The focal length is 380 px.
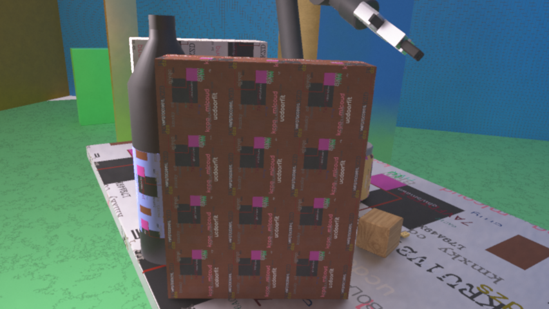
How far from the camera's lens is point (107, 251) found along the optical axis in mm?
1579

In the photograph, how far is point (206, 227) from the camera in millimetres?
413

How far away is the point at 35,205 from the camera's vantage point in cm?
193.2

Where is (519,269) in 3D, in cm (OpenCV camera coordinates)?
(33.6, 15.8, 52.7)

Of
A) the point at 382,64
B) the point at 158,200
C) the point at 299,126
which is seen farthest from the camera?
the point at 382,64

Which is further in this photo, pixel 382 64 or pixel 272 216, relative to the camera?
pixel 382 64

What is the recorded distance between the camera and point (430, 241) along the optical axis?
1.922ft

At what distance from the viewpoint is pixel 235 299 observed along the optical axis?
44.4 cm

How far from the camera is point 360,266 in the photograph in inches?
20.33

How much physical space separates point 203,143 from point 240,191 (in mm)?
64

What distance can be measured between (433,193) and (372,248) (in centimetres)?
28.6

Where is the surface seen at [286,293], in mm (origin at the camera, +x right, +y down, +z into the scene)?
(14, 163, 445)

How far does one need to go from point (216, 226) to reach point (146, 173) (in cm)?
11.9

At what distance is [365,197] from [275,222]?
33.8cm

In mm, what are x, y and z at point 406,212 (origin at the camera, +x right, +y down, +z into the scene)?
(233, 103, 676)

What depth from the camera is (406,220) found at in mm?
646

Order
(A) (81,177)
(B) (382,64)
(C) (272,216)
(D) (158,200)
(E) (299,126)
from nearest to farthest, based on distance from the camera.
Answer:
(E) (299,126), (C) (272,216), (D) (158,200), (B) (382,64), (A) (81,177)

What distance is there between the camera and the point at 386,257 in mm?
541

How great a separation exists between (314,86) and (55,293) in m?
1.37

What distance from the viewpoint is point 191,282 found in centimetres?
43.5

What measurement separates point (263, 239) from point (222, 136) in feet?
0.41

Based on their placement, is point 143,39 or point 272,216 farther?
point 143,39
